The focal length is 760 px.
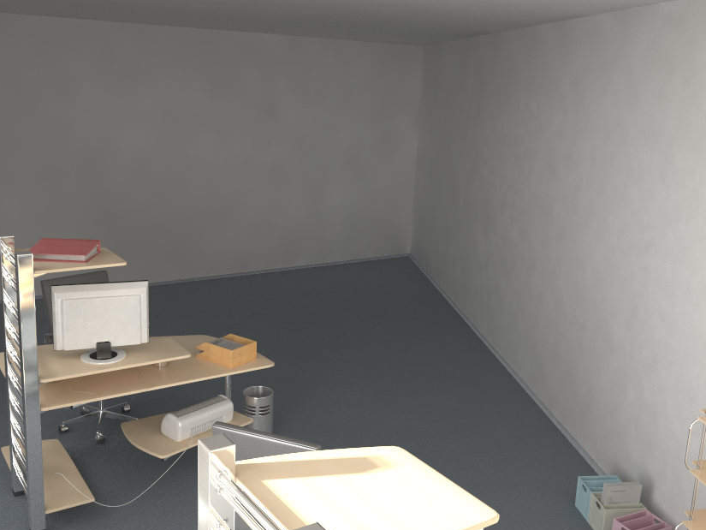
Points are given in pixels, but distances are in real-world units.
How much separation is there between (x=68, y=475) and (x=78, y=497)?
0.28 meters

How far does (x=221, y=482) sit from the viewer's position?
1.93 meters

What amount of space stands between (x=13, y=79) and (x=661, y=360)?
6.68 meters

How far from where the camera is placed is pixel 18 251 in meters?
4.21

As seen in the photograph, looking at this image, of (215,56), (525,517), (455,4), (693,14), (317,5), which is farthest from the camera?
(215,56)

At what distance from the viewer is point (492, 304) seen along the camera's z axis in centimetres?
738

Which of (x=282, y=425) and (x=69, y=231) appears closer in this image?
(x=282, y=425)

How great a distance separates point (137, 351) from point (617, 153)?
3.23 m

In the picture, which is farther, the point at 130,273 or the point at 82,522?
the point at 130,273

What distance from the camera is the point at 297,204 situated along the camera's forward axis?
391 inches

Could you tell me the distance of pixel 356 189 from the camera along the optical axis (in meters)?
10.4

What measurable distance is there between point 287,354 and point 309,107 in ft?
12.9

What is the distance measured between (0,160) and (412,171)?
5454 mm

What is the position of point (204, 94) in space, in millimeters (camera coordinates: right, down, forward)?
(-1752, -2004, 8875)

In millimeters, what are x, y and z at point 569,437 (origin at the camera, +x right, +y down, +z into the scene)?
(1569, 1252, 5539)

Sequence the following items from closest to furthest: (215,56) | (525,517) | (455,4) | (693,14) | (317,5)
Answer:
(693,14)
(525,517)
(455,4)
(317,5)
(215,56)

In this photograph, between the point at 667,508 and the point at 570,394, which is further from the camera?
the point at 570,394

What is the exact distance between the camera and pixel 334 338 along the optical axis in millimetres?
7467

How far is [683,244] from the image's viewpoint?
4137 millimetres

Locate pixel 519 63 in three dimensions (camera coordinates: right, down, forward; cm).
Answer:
(147, -178, 669)

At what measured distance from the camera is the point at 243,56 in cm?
904

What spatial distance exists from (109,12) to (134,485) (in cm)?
434

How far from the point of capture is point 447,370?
678cm
